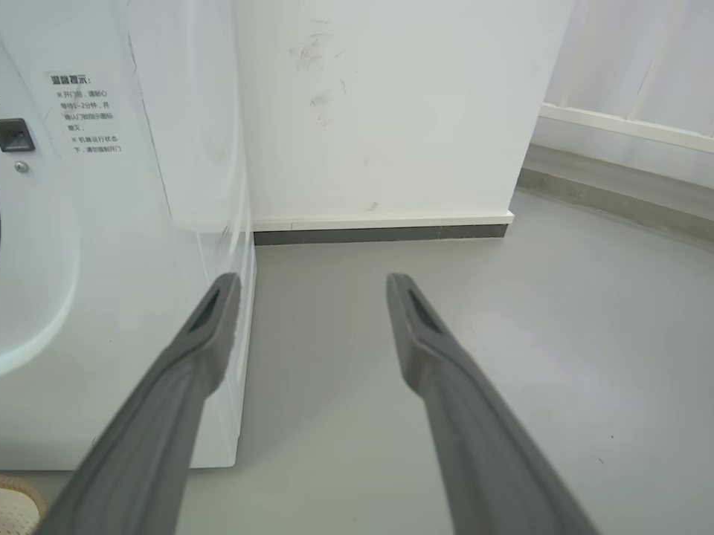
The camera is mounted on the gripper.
1. Tell me whether the wall near 391,112 is closer to the camera than the point at 22,410.
no
2. What's the length of the vector from the point at 245,41 to the wall near 391,112? Reply in plain English.
As the crow flies, the point at 245,41 to the wall near 391,112 is 34.2 centimetres.
3. From the camera's point of view, which is nearer: the point at 634,392 or the point at 418,383? Reply in plain English.
Looking at the point at 634,392 and the point at 418,383, the camera sits closer to the point at 418,383.
4. whats closer to the camera the point at 530,273 or the point at 245,41
Reply in plain English.
Of the point at 530,273 and the point at 245,41, the one in front from the camera's view is the point at 245,41.
5. Length of the straight line joining the point at 418,383 and the point at 210,108? Reply in plain English.
The point at 210,108 lies at a distance from the point at 418,383 of about 40.9 centimetres.
6. Is the point at 524,228 nearer the camera than the point at 210,108 is?
no
